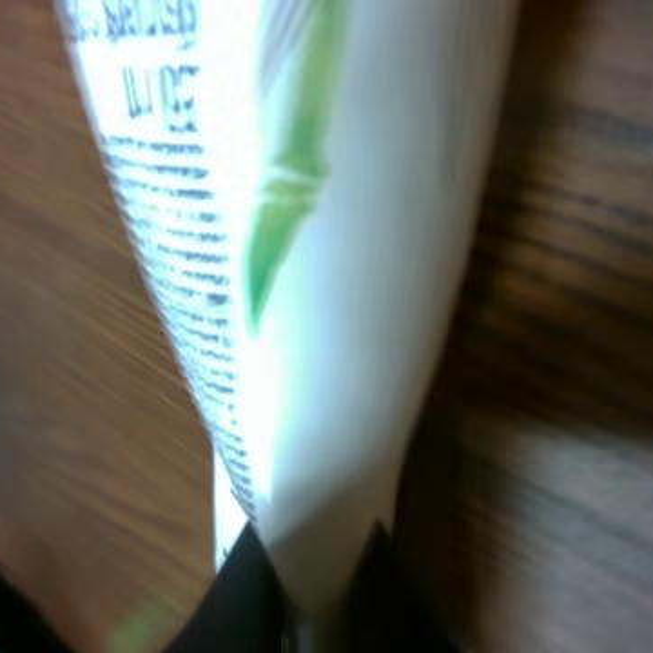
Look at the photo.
How far must the arm move sideways so the gripper is aligned with the tube seen at (292, 115)?
0.4 cm left
Homework: given the wrist camera view, must the robot's hand move up or down to point directly at the tube seen at (292, 115)?
(a) down
(b) up
(b)
